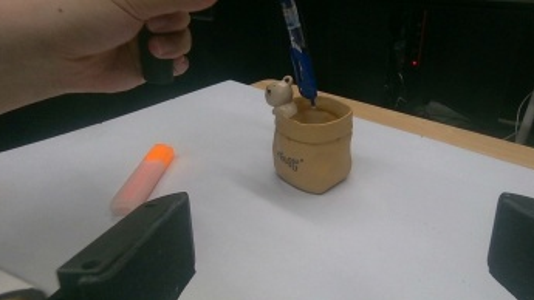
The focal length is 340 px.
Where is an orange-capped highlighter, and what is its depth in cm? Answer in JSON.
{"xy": [133, 194], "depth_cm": 33.1}
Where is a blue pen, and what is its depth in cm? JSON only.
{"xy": [302, 62], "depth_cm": 29.8}
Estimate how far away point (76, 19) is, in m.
0.203
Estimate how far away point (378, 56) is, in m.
1.575
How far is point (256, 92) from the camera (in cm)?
60.8
